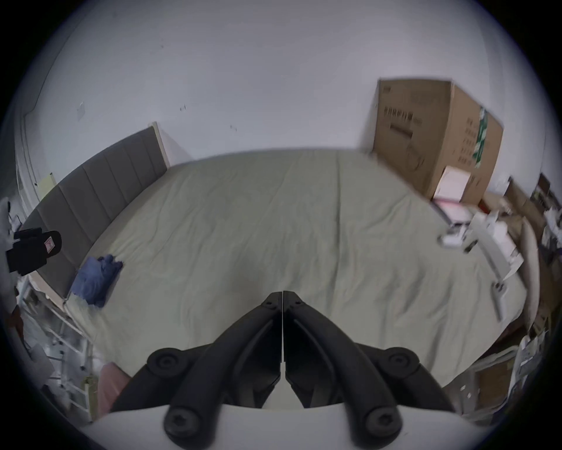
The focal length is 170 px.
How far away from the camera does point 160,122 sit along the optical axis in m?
0.821

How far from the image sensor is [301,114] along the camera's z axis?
84.3cm

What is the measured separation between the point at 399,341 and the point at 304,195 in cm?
47.3

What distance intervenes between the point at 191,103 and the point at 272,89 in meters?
0.520

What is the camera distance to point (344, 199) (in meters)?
0.507

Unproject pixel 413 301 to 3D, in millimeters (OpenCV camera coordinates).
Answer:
(271, 154, 245)

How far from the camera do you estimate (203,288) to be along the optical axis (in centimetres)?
31.1

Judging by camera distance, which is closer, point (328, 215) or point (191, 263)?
point (191, 263)

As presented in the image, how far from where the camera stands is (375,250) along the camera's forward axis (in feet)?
1.153

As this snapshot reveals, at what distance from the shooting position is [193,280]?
0.323m

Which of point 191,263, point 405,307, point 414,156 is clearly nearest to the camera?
point 405,307

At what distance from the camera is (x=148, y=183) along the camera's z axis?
82.7 centimetres

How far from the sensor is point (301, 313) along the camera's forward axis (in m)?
0.074

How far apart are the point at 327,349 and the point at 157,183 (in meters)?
1.114

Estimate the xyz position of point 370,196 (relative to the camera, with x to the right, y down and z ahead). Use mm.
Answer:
(308, -100, 517)

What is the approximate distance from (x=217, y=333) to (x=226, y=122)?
1071mm

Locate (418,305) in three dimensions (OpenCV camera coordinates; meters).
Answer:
(0.278, 0.163, 0.235)

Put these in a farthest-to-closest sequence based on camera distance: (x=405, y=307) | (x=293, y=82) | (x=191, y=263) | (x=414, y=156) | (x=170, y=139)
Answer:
(x=170, y=139)
(x=293, y=82)
(x=414, y=156)
(x=191, y=263)
(x=405, y=307)

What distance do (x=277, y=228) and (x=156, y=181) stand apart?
3.047 ft

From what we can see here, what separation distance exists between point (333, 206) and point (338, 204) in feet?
0.078

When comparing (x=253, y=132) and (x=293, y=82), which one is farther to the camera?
(x=253, y=132)

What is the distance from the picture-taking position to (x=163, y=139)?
0.908 meters

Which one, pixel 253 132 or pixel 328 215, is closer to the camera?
pixel 328 215
